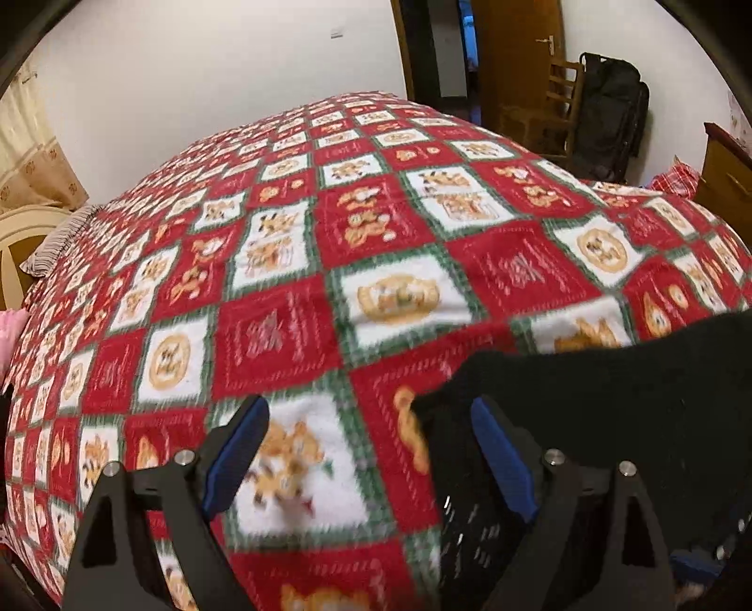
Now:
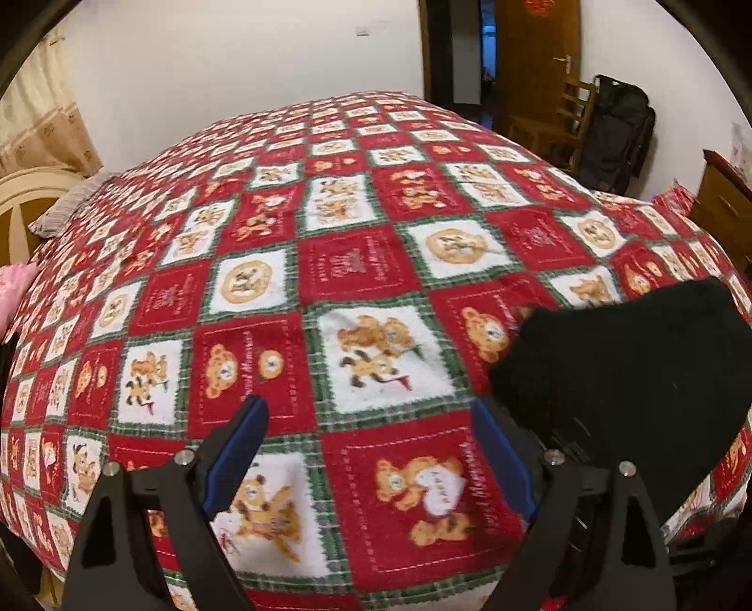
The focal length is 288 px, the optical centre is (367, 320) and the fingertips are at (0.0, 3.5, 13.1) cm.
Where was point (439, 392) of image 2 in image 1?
[348, 523]
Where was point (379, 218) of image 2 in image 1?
[310, 265]
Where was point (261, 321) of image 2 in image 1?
[175, 418]
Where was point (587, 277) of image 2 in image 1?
[585, 322]
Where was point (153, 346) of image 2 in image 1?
[99, 429]
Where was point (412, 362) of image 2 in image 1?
[320, 482]
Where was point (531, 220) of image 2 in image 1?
[512, 244]
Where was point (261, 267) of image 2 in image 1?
[182, 344]
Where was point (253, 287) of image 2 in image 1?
[173, 370]
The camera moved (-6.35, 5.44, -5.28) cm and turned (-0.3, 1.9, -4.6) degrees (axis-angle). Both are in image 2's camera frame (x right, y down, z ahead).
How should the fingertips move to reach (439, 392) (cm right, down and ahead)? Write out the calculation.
Match in image 1: (348, 523)
Lens distortion: too large to triangulate
Depth ≈ 16.6 cm
Right of the camera ≈ 4.3 cm
Down from the camera ≈ 4.3 cm
From the fingertips = (right, down, depth) - fingertips = (4.3, 4.3, 16.6) - (0.0, 3.5, 13.1) = (4.3, 0.8, 3.5) cm
Between the fingers? no
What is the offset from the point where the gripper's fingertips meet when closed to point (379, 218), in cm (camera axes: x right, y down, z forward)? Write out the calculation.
Match in image 1: (310, 265)
Lens distortion: small
Without the rotation = (310, 265) rotated by (0.3, -1.9, 4.6) degrees = (305, 258)
Parallax in x = 305 - 379 = -74 px
Pixels from centre = 305 - 367 = -62 px
Depth = (focal length · move right - pixels from centre · move ahead) / parallax = (288 · (-6.35) - (-62) · (-5.28)) / (-74) = (-1828.8 - 327.36) / (-74) = -2156.16 / (-74) = 29.1 cm
Right of the camera ≈ 1.2 cm
Down from the camera ≈ -10.9 cm
From the fingertips = (right, down, depth) - fingertips = (1.2, -10.9, 29.1) - (0.0, 3.5, 13.1) = (1.2, -14.4, 16.0) cm
Between the fingers? no
